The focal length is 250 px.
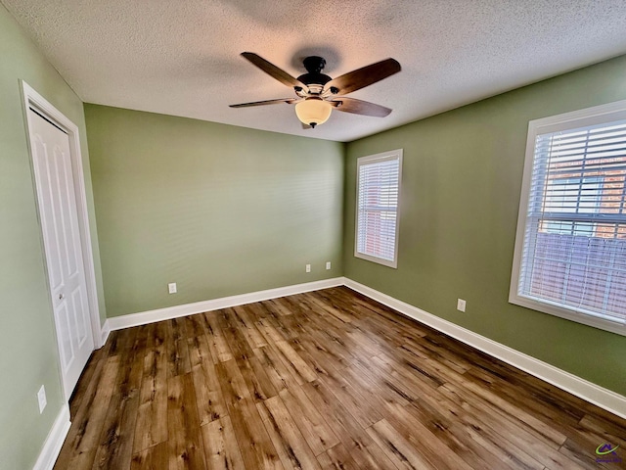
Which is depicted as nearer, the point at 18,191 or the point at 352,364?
the point at 18,191

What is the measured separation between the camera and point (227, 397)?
1853mm

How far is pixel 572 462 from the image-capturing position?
1408 millimetres

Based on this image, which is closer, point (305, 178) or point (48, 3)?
point (48, 3)

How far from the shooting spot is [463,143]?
257 cm

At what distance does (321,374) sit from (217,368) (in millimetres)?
909

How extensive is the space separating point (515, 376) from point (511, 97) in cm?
240

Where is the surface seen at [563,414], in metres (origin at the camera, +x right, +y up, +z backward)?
(1.74, -1.24, -1.72)

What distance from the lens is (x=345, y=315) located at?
3.22 metres

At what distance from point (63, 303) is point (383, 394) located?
2.49 metres

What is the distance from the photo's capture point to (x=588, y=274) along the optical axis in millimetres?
1832

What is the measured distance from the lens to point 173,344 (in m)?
2.54

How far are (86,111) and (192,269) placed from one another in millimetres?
1977

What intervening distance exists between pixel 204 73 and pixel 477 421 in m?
3.18

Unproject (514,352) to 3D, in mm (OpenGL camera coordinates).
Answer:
(1823, -1064, -2240)

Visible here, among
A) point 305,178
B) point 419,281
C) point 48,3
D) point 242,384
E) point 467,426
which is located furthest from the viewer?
point 305,178

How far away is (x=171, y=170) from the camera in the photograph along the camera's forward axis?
9.67 feet

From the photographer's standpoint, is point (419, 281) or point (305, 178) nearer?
point (419, 281)

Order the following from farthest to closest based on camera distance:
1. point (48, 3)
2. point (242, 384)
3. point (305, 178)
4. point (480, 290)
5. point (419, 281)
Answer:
1. point (305, 178)
2. point (419, 281)
3. point (480, 290)
4. point (242, 384)
5. point (48, 3)

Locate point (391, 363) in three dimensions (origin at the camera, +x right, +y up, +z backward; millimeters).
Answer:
(720, -1177, -2271)

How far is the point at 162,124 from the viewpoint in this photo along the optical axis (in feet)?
9.37

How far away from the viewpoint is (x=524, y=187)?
212 centimetres

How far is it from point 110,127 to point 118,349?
2.28 metres
